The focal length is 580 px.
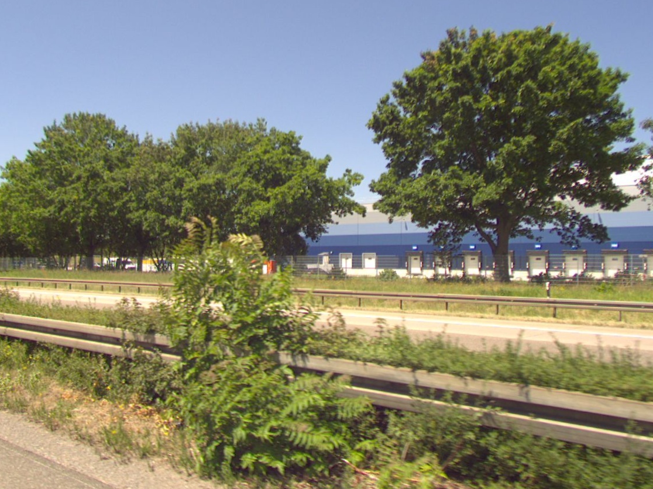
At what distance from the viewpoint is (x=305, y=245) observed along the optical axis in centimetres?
6113

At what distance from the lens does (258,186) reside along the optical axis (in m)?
47.2

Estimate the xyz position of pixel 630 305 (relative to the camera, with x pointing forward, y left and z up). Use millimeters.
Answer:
(20023, -9695, -1936)

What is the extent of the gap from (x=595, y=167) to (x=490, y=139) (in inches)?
260

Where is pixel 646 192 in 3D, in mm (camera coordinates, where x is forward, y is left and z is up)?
(37848, -19196, 3047)

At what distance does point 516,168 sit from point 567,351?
105 feet

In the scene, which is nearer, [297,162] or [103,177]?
[297,162]

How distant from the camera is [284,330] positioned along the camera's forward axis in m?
14.3

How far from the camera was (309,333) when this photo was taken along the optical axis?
44.4 ft

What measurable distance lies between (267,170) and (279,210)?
12.2 feet

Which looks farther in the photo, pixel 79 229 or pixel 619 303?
pixel 79 229

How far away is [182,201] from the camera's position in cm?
5194

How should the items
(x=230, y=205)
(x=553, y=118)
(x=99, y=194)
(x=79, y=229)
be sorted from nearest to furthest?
(x=553, y=118) → (x=230, y=205) → (x=99, y=194) → (x=79, y=229)

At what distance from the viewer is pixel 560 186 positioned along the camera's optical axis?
35470mm

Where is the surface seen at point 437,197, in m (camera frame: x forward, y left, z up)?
(35.79, -6.50, 2.73)

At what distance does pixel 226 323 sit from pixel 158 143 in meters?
48.2

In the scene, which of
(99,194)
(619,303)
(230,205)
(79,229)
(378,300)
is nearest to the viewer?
(619,303)

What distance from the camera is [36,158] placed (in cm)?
6668

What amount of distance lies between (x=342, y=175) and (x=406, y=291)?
23724mm

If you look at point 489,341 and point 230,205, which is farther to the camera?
point 230,205

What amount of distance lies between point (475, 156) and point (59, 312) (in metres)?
36.9

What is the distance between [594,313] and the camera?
23.3 meters

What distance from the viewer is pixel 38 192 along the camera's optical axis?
63.8m
